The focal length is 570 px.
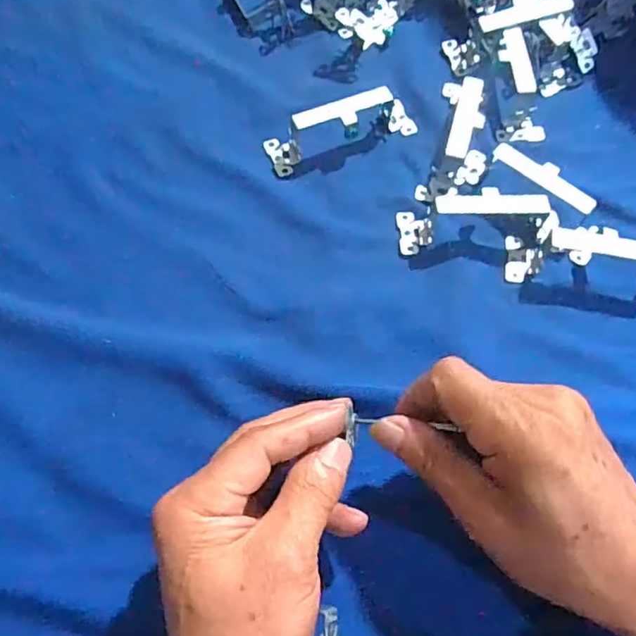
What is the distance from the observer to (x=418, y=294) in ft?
1.143

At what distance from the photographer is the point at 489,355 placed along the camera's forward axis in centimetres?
33.4

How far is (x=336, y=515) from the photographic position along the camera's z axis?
260 millimetres

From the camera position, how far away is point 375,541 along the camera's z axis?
0.292 meters

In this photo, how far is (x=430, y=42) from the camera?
0.446m

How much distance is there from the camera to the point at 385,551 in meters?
0.291

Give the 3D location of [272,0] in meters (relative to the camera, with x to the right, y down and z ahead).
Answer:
(-0.036, -0.251, 0.452)

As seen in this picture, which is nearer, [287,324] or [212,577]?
[212,577]

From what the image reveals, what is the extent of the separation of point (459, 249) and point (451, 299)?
1.46 inches

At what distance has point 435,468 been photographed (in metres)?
0.245

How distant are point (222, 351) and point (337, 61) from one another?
25.1 cm

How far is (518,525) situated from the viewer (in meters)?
0.225

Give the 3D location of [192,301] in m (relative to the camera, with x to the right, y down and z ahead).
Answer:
(-0.076, -0.010, 0.343)

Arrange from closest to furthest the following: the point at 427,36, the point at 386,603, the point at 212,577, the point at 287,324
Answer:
the point at 212,577
the point at 386,603
the point at 287,324
the point at 427,36

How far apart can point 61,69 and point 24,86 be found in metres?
0.029

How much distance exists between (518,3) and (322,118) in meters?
0.185

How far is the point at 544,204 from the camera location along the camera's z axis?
34.9 centimetres

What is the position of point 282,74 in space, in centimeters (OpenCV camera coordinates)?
(-2.7, -18.3, 42.8)

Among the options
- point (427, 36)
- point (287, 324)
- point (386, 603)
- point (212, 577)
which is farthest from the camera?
point (427, 36)

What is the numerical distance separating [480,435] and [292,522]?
0.083m

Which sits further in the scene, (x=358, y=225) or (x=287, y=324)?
(x=358, y=225)

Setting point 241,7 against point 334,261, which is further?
point 241,7

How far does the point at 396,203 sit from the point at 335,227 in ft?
0.151
